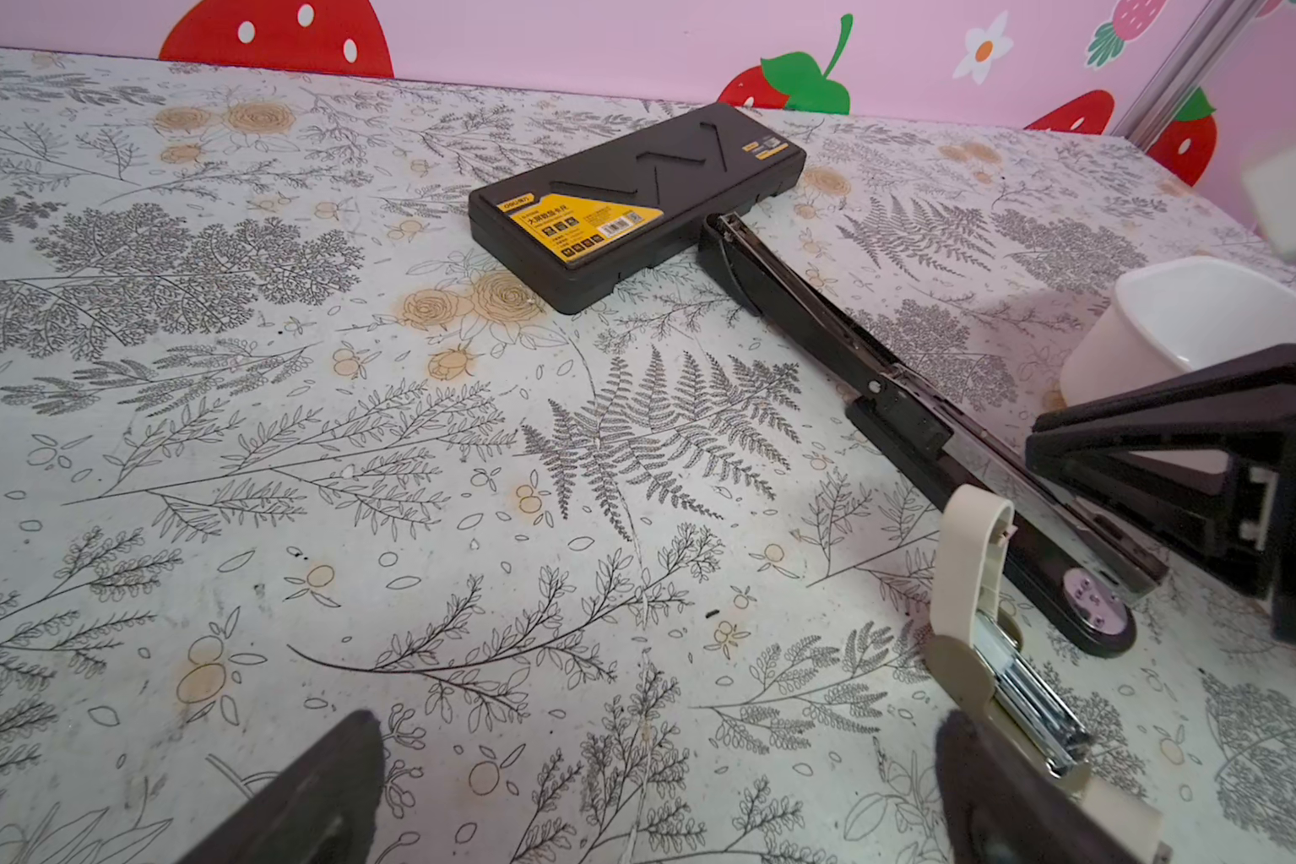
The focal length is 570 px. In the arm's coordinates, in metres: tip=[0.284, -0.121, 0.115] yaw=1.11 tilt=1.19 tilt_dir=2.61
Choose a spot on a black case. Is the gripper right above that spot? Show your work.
Black case: pixel (684, 168)
Going straight down, the gripper lands at: (600, 842)
Error right in the image ≈ 0.032 m
Error up in the image ≈ 0.344 m
Image right, in the arm's axes = (cos(yaw), sin(yaw)) = (cos(1.11), sin(1.11)) = (0.445, 0.896)
Image up, in the arm's axes = (-sin(yaw), cos(yaw)) = (-0.896, 0.445)
Move = error right · image right + error up · image up = 0.032 · (0.445, 0.896) + 0.344 · (-0.896, 0.445) = (-0.294, 0.182) m
Goal = tip + move = (0.284, -0.121) + (-0.294, 0.182) = (-0.010, 0.061) m
Length of the move = √((-0.294)² + 0.182²) = 0.346 m
Lined up (within 0.02 m)? 0.346 ≥ 0.02, so no
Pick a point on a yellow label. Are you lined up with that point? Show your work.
Yellow label: pixel (572, 225)
Going straight down, the gripper lands at: (600, 842)
Error right in the image ≈ -0.034 m
Error up in the image ≈ 0.262 m
Image right, in the arm's axes = (cos(yaw), sin(yaw)) = (cos(1.11), sin(1.11)) = (0.445, 0.896)
Image up, in the arm's axes = (-sin(yaw), cos(yaw)) = (-0.896, 0.445)
Move = error right · image right + error up · image up = -0.034 · (0.445, 0.896) + 0.262 · (-0.896, 0.445) = (-0.250, 0.086) m
Goal = tip + move = (0.284, -0.121) + (-0.250, 0.086) = (0.034, -0.035) m
Length of the move = √((-0.250)² + 0.086²) = 0.264 m
Lined up (within 0.02 m)? 0.264 ≥ 0.02, so no
